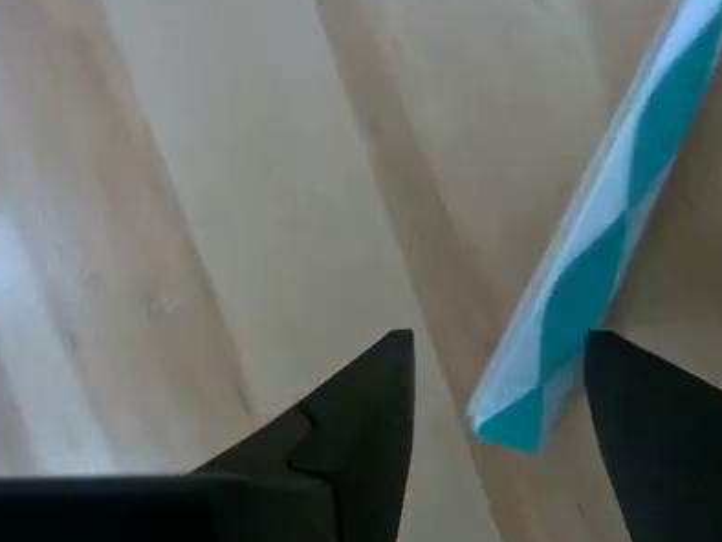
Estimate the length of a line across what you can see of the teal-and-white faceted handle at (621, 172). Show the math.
Physical span ≈ 1.3 cm
Edges: (595, 159), (659, 192)
Apparent span = sqrt((659 - 595)^2 + (192 - 159)^2) = 72 px
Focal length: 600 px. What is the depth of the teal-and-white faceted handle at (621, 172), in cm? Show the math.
Depth = focal length * physical span / apparent span = 600 * 1.3 / 72 = 10.8 cm
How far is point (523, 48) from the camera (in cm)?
11.0
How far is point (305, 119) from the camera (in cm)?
12.0
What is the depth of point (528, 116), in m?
0.113
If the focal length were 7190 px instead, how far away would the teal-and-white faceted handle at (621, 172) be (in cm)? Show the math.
Depth = focal length * physical span / apparent span = 7190 * 1.3 / 72 = 129.8 cm
